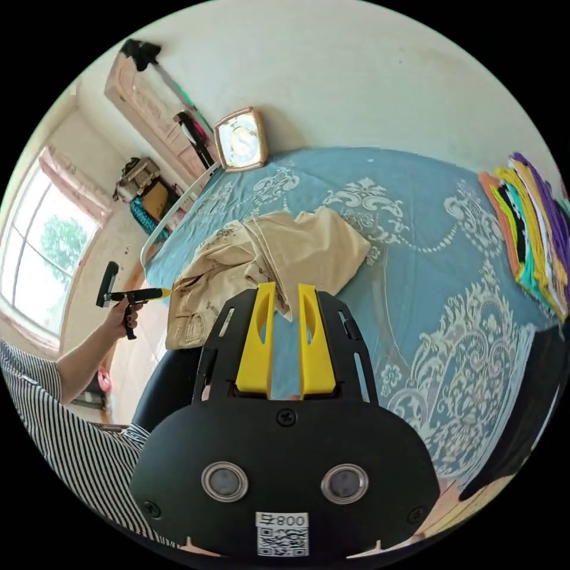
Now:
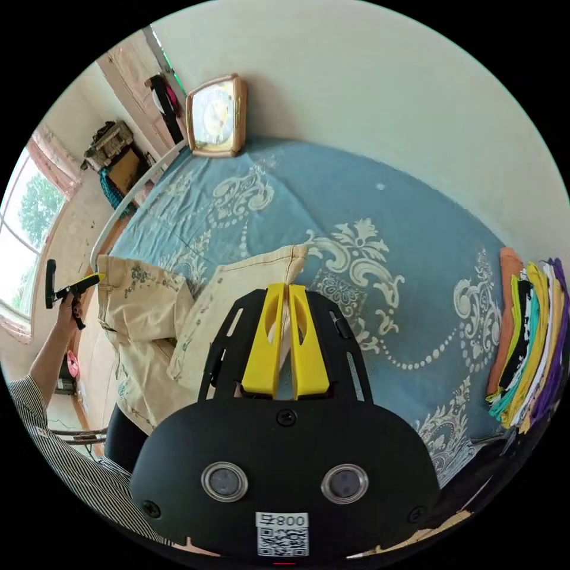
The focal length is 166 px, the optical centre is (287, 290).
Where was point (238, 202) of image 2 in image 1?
[275, 188]
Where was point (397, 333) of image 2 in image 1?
[409, 230]
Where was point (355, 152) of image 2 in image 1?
[350, 145]
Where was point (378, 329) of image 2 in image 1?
[394, 230]
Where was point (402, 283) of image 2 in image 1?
[401, 204]
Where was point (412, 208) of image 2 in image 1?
[397, 166]
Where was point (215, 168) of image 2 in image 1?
[249, 176]
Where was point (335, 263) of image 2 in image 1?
[352, 202]
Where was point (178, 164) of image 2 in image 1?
[215, 180]
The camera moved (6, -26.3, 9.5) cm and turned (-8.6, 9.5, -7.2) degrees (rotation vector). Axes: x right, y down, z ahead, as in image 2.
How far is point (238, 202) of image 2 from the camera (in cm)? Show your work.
Match in image 1: (275, 188)
Lens distortion: too large to triangulate
Estimated depth ≈ 46.1 cm
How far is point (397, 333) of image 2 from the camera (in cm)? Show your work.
Match in image 1: (409, 230)
Lens distortion: too large to triangulate
Estimated depth ≈ 28.7 cm
